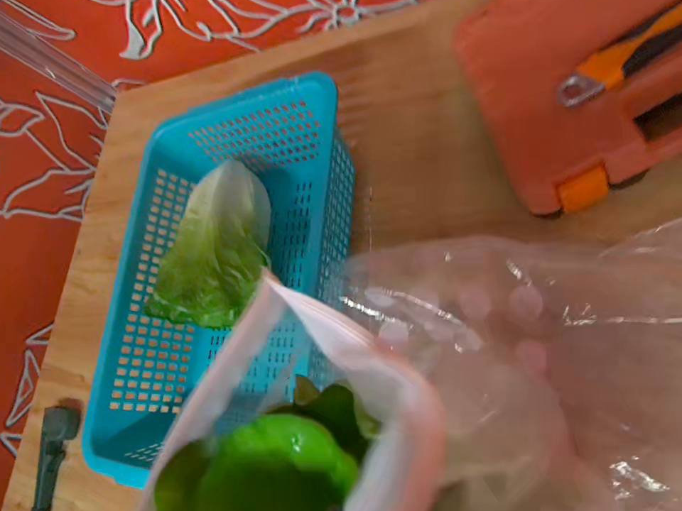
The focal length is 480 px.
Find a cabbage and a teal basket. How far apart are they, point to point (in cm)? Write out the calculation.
Cabbage: pixel (210, 267), depth ≈ 47.5 cm
Teal basket: pixel (272, 128), depth ≈ 50.9 cm
Offset across the image ≈ 14.8 cm
Depth offset = 50.9 - 47.5 = 3.4 cm
Distance = sqrt(offset across the image^2 + depth offset^2) = sqrt(14.8^2 + 3.4^2) = 15.2 cm
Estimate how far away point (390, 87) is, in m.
0.534
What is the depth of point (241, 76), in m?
0.681
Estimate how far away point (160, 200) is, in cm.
55.8
